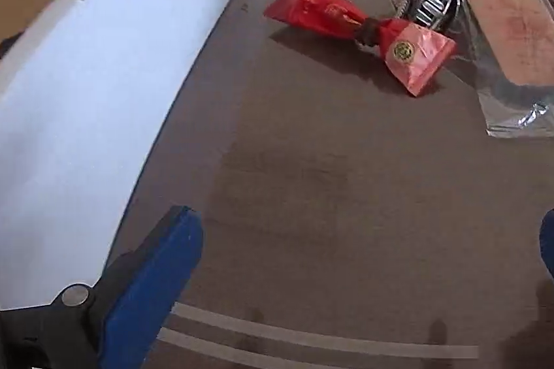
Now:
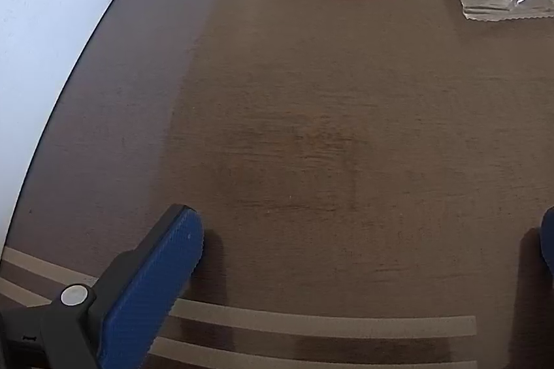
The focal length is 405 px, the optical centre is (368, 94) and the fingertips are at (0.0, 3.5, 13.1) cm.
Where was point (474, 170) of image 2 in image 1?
[485, 248]
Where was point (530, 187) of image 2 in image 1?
[523, 262]
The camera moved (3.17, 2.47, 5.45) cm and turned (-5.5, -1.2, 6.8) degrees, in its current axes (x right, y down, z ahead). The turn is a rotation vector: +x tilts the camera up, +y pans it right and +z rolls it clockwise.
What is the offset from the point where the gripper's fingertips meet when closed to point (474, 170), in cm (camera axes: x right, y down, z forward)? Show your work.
Match in image 1: (485, 248)
Lens distortion: too large to triangulate
Estimated depth ≈ 12.8 cm
Right of the camera ≈ 3.5 cm
Down from the camera ≈ 2.5 cm
From the fingertips = (right, down, depth) - fingertips = (3.5, 2.5, 12.8) - (0.0, 3.5, 13.1) = (3.5, -1.0, -0.3) cm
Between the fingers? maybe
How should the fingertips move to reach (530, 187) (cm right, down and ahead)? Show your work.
Match in image 1: (523, 262)
Lens distortion: too large to triangulate
Estimated depth ≈ 12.3 cm
Right of the camera ≈ 5.4 cm
Down from the camera ≈ 3.0 cm
From the fingertips = (right, down, depth) - fingertips = (5.4, 3.0, 12.3) - (0.0, 3.5, 13.1) = (5.4, -0.5, -0.8) cm
Between the fingers? no
